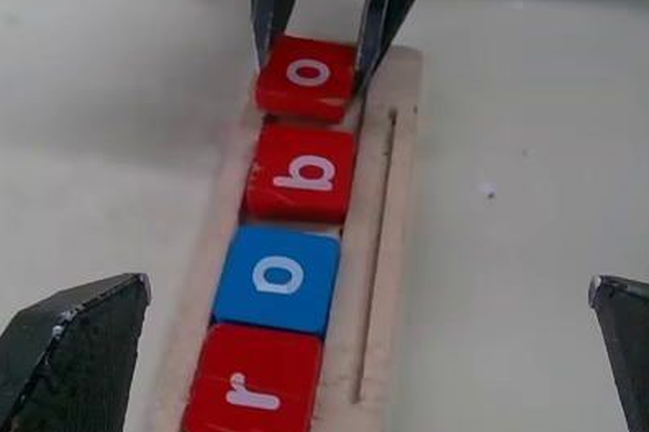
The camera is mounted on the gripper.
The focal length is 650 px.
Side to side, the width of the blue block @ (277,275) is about 1.2 inches.
